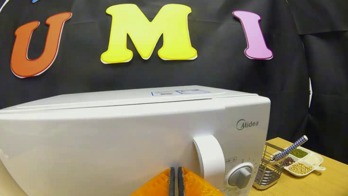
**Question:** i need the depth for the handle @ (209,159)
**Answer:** 118 mm

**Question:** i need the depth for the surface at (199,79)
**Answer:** 547 mm

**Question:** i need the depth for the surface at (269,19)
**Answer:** 585 mm

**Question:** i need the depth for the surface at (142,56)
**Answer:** 503 mm

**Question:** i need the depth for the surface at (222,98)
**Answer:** 163 mm

